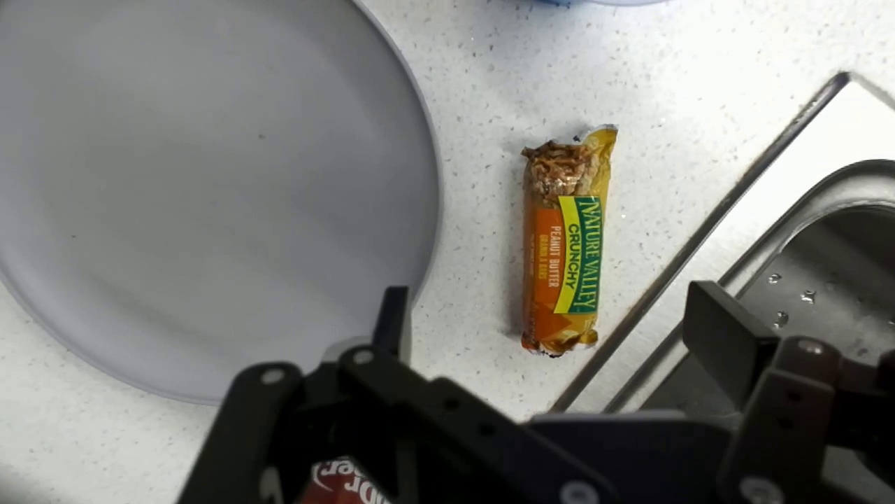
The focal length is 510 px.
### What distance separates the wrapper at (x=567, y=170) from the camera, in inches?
10.3in

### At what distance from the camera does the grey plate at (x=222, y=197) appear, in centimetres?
29.0cm

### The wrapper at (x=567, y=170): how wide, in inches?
1.6in

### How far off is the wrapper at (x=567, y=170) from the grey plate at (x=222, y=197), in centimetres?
19.3cm

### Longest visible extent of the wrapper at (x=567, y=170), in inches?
4.7in

